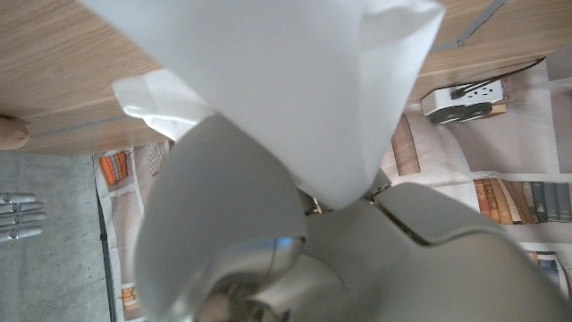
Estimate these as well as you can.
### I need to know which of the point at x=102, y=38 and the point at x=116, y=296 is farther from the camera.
The point at x=116, y=296 is the more distant one.

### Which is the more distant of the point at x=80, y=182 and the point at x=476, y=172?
The point at x=80, y=182, I'd say.

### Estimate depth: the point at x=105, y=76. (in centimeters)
Looks like 30.1 cm.

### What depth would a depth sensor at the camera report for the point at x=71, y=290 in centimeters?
Close to 77.4 cm.

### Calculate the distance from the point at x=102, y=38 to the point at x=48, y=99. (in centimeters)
Roughly 23.8 cm in a straight line.

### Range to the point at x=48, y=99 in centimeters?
About 35.0 cm.

